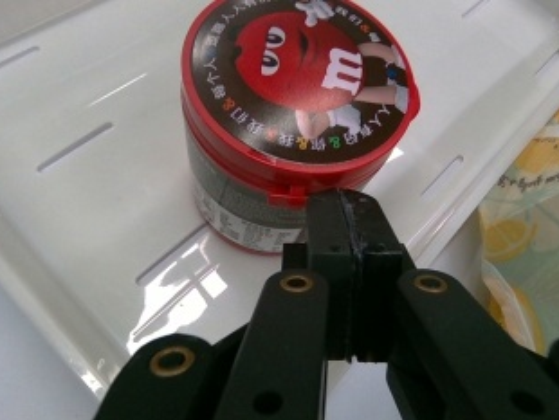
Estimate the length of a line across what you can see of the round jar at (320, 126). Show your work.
Real span: about 6.1 cm
Endpoints: (186, 126), (406, 126)
Apparent span = 406 - 186 = 220 px
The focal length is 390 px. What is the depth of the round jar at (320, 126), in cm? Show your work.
Distance = focal length * real span / apparent span = 390 * 6.1 / 220 = 10.8 cm
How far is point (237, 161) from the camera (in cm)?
10.7
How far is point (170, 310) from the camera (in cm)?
14.8
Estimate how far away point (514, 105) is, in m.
0.214
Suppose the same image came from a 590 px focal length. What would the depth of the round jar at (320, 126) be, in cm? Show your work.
Distance = focal length * real span / apparent span = 590 * 6.1 / 220 = 16.4 cm
